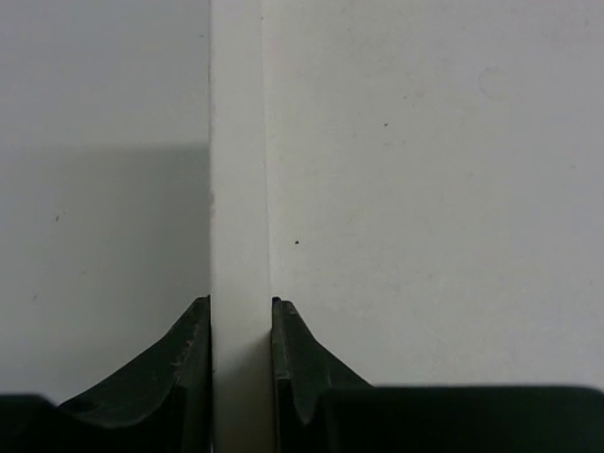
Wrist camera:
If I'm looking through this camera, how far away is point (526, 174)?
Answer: 7.0in
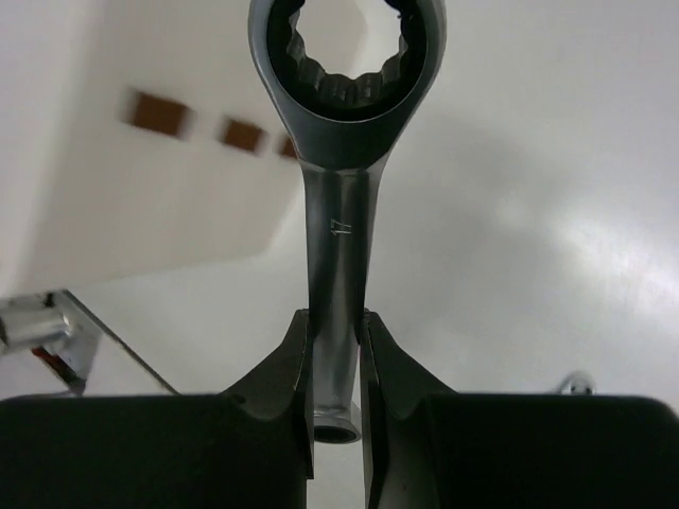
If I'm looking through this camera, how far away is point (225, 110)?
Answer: 11.5in
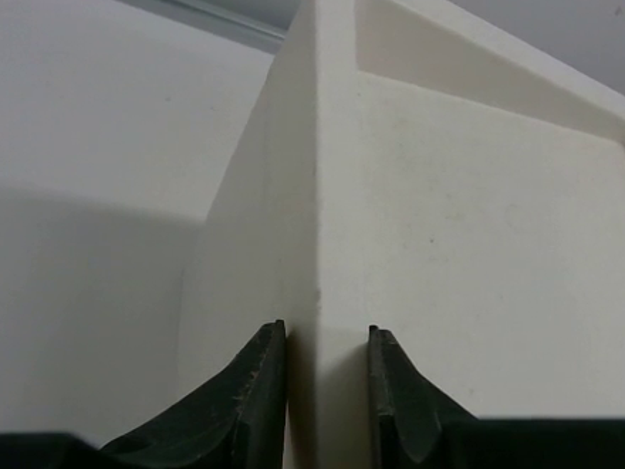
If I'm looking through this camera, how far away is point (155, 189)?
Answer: 16.8in
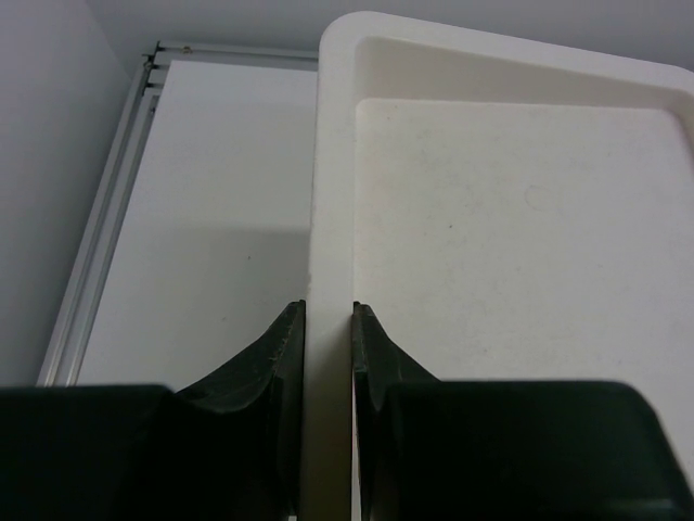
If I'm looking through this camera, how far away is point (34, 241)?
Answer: 17.0in
